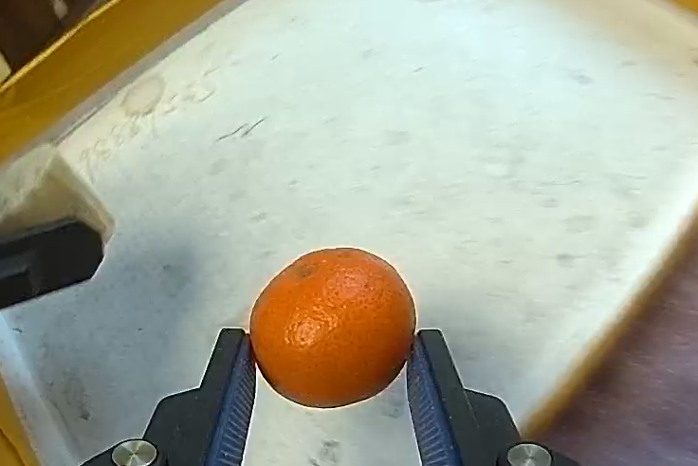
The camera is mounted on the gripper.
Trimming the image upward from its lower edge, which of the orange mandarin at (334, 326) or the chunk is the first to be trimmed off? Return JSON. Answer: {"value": "the orange mandarin"}
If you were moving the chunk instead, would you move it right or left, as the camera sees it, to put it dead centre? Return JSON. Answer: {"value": "right"}
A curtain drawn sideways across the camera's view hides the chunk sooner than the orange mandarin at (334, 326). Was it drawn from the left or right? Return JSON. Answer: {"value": "left"}
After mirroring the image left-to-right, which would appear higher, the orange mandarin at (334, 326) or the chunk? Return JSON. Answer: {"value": "the chunk"}
